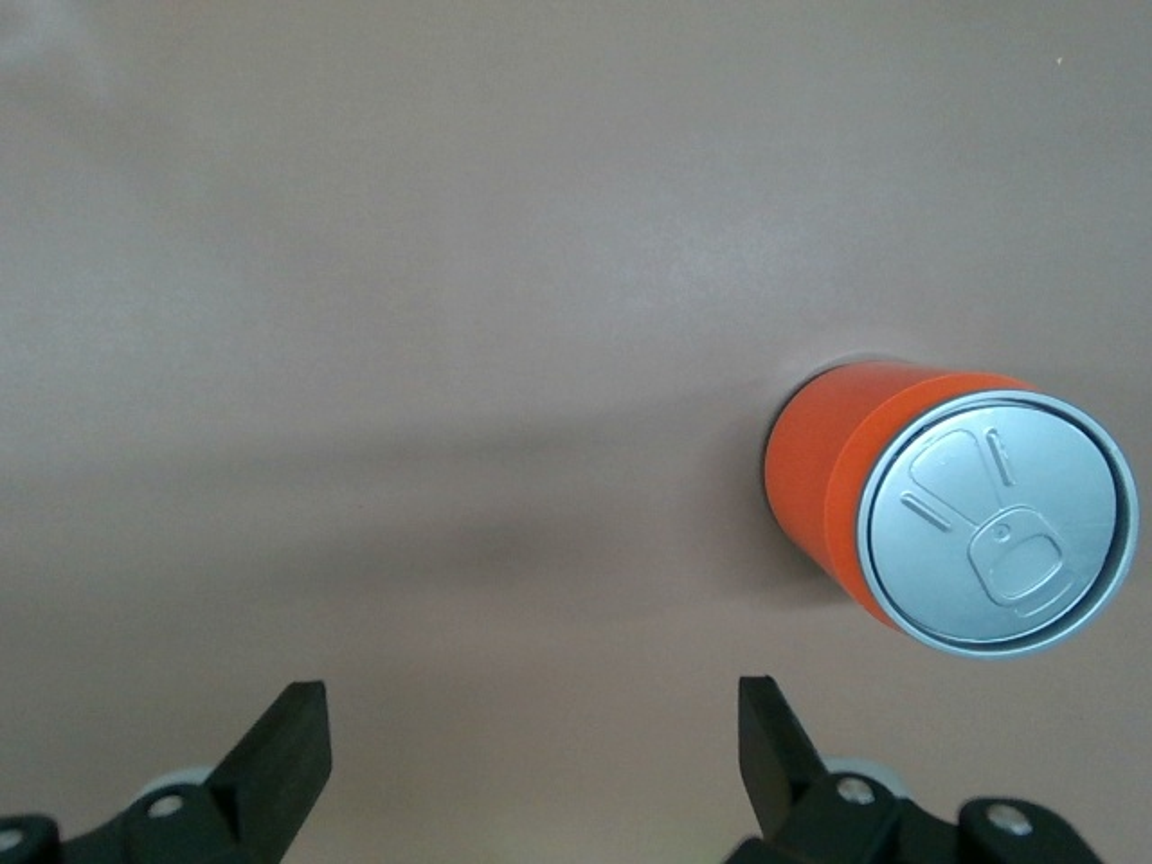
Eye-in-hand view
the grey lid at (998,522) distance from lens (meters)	0.412
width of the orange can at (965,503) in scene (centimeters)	16.8
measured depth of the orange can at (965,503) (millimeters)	413
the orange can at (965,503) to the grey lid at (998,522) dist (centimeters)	2.3
